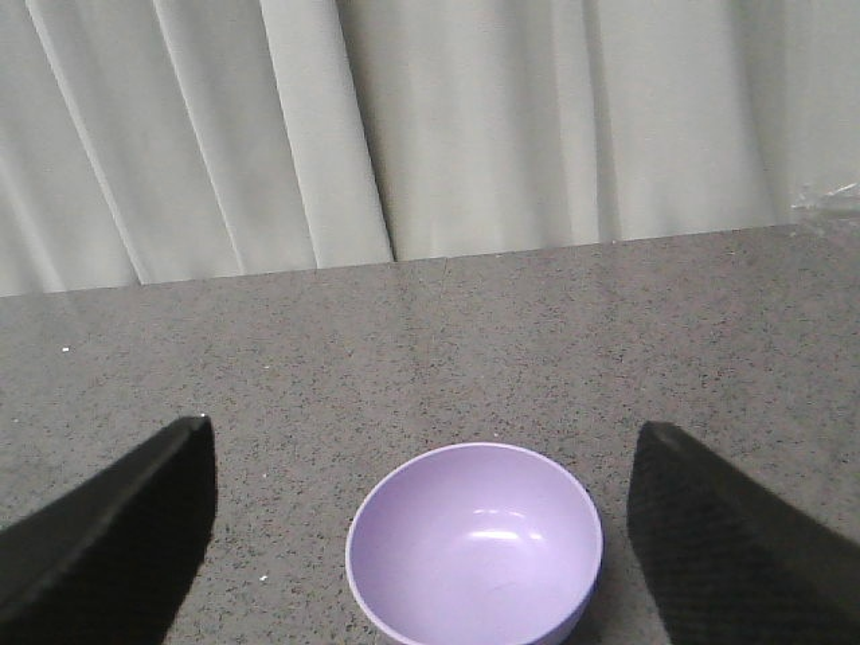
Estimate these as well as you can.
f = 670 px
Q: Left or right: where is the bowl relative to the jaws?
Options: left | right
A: right
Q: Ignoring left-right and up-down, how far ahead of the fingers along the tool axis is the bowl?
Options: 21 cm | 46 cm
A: 21 cm
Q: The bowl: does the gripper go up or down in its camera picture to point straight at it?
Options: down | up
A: down
